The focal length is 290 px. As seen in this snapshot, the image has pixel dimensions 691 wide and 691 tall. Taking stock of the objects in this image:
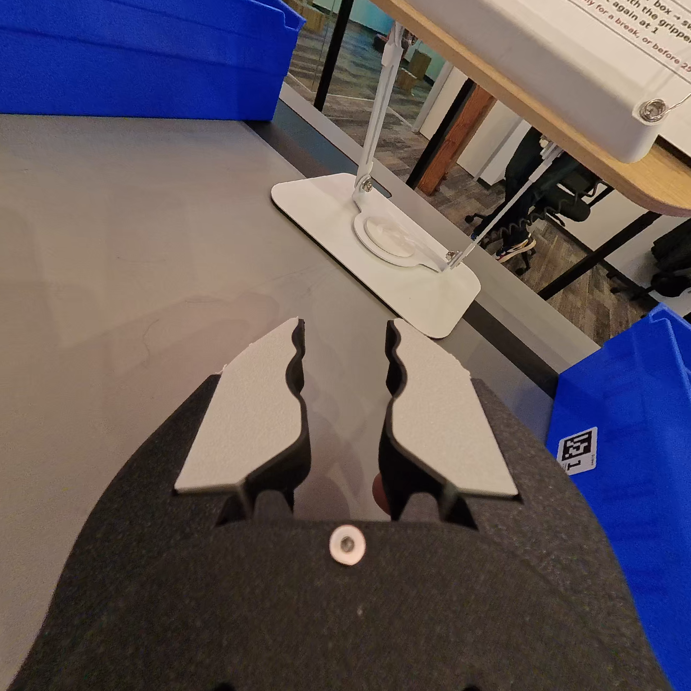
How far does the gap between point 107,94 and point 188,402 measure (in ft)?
1.026

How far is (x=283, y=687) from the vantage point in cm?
3.6

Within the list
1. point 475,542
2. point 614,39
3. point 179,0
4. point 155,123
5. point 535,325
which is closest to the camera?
point 475,542

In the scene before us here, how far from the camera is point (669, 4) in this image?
0.162 metres

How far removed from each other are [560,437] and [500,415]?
0.684 ft

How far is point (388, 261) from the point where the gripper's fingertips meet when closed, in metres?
0.177

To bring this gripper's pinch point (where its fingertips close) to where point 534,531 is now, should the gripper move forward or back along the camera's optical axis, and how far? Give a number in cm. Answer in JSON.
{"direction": "back", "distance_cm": 8.8}

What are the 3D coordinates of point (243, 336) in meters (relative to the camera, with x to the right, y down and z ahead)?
(-0.066, -0.006, 0.188)

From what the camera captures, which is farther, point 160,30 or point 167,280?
point 160,30

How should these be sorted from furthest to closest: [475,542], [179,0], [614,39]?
1. [179,0]
2. [614,39]
3. [475,542]

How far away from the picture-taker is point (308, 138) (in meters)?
0.397

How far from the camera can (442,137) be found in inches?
61.87

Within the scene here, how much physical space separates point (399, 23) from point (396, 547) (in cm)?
29.1

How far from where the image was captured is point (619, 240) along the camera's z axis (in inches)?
53.97

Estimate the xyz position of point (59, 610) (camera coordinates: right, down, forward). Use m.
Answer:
(-0.044, 0.041, 0.045)

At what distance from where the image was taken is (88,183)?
20.5cm

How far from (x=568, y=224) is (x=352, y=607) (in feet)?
14.962

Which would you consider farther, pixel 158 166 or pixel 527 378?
pixel 527 378

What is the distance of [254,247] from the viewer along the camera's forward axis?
0.237 meters

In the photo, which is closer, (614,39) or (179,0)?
(614,39)

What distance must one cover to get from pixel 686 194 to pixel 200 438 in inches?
10.40

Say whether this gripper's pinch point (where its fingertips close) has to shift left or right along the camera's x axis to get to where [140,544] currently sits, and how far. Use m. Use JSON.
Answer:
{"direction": "left", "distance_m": 0.038}

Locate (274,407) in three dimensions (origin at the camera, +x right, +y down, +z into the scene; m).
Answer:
(-0.020, 0.017, 0.080)

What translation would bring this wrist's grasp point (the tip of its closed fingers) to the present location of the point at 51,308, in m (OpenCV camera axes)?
(-0.153, -0.009, 0.007)

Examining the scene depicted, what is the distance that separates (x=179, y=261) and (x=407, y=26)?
0.715 ft

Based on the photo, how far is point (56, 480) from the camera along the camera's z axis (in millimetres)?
116

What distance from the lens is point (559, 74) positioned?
0.156 metres
